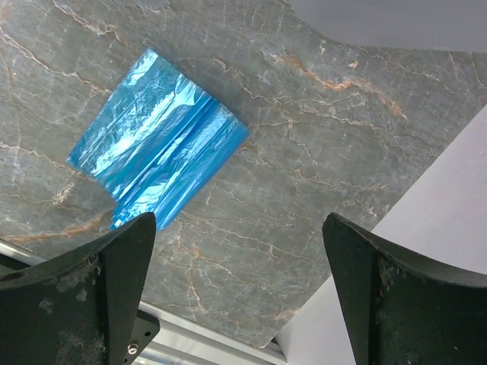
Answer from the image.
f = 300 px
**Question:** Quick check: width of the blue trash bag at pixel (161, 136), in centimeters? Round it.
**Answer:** Roughly 10 centimeters.

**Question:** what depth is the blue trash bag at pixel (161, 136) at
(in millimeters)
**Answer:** Roughly 238 millimeters.

